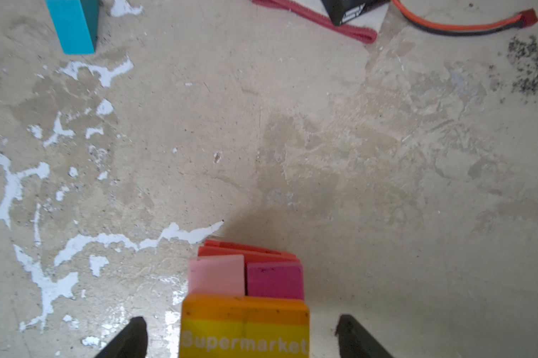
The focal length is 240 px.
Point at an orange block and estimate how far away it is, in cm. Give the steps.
Pixel: (245, 335)
Edge pixels: (181, 331), (308, 340)
Size in the image = sqrt((308 - 181)^2 + (340 - 331)^2) = 127 px
Actual size ≈ 5.7 cm
Distance = focal length * actual size / size in the image = 240 * 5.7 / 127 = 10.8 cm
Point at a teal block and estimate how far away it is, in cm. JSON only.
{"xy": [74, 12], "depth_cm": 20.6}
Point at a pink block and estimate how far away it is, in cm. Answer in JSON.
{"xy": [214, 273], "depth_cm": 12.2}
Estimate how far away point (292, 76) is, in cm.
21.9
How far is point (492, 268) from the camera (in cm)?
19.3
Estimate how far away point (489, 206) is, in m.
0.20
